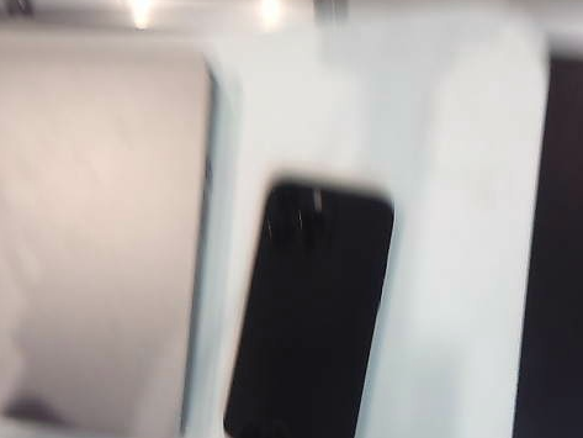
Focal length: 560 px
Q1. Range to the surface at column 74, row 241?
A1. about 362 mm

Q2. Say how far the surface at column 74, row 241 is from the surface at column 37, row 78.
A2. about 107 mm

Q3. What's the depth of the surface at column 326, row 100 in this frame?
A3. about 350 mm

Q4. Give me the range from the camera to the surface at column 31, row 75.
A4. about 370 mm

Q5. How far is the surface at column 430, row 204 from me, looking through this camera?
A5. about 336 mm

Q6. At what distance from the camera does the surface at column 364, row 202 appear?
A6. about 339 mm

Q7. Checking: how far is the surface at column 37, row 78 from my camera right now?
A7. about 369 mm

Q8. Judging from the image, how far is the surface at column 364, row 202 from the surface at column 326, row 100?
A8. about 69 mm

